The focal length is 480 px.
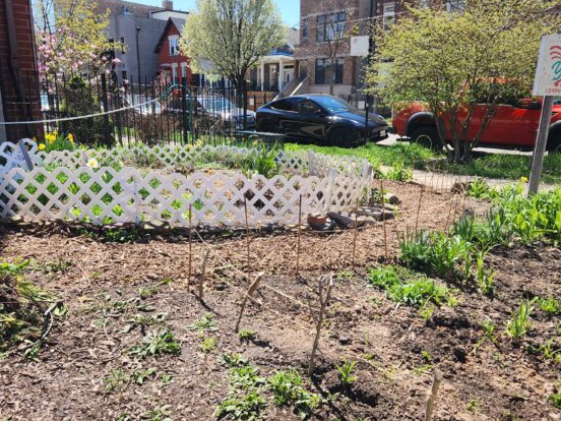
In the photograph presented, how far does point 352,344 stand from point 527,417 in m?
0.94

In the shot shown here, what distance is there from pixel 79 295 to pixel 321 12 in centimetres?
3682

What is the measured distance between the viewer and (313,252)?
427 cm

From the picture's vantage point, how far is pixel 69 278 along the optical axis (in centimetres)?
344

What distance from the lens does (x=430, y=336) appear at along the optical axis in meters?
2.88

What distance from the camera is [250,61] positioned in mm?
33733

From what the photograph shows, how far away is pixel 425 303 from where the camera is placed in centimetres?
326

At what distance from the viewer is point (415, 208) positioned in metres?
5.96

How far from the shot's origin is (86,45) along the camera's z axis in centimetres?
1411

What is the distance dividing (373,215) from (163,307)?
3.07 metres

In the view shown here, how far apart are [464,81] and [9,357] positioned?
31.9 feet

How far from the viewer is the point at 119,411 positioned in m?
2.13

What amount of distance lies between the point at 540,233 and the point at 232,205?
303 cm

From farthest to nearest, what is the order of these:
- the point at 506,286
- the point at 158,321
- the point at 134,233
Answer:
the point at 134,233
the point at 506,286
the point at 158,321

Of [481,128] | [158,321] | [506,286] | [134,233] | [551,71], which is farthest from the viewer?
[481,128]

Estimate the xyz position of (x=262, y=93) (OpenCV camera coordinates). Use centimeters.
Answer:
(-139, -919, 3750)

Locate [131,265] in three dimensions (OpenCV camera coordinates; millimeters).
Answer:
(-1160, 432, 3730)

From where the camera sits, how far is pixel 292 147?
10084 millimetres

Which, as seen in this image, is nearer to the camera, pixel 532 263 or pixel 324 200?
pixel 532 263

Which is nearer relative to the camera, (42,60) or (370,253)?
(370,253)

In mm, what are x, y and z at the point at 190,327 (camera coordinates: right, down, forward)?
(-530, 692, 2819)

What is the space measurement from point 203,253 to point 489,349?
230 centimetres
